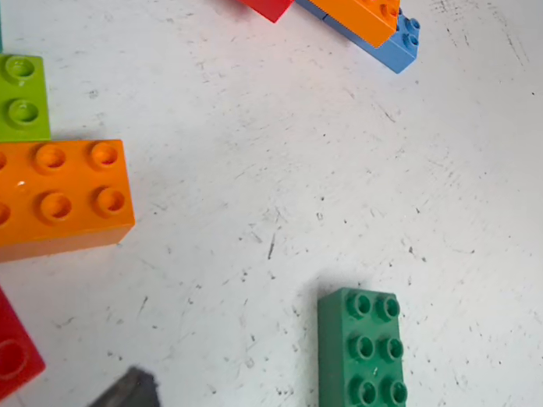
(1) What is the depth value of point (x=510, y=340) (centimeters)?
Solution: The depth is 31.0 centimeters.
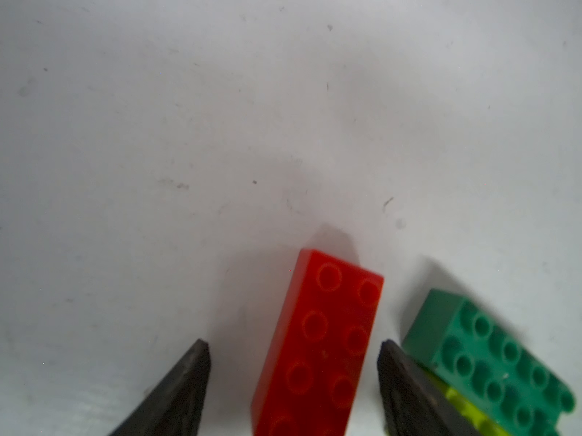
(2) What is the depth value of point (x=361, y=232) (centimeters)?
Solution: The depth is 11.6 centimeters.
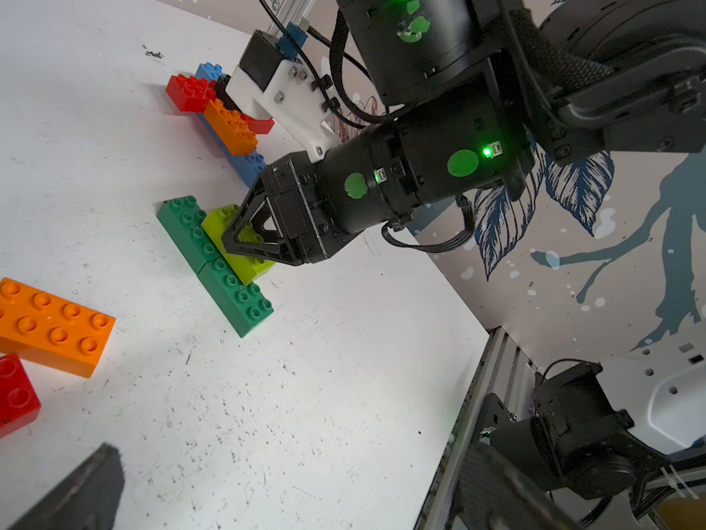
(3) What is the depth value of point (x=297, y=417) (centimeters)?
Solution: The depth is 28.8 centimeters.
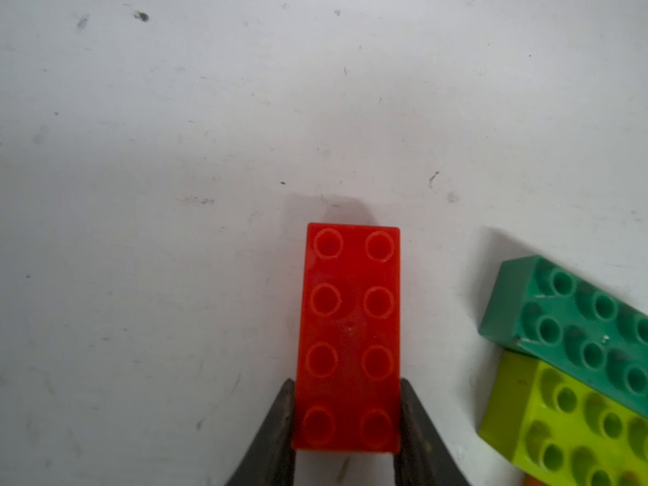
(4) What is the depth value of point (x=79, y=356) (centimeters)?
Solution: The depth is 10.1 centimeters.
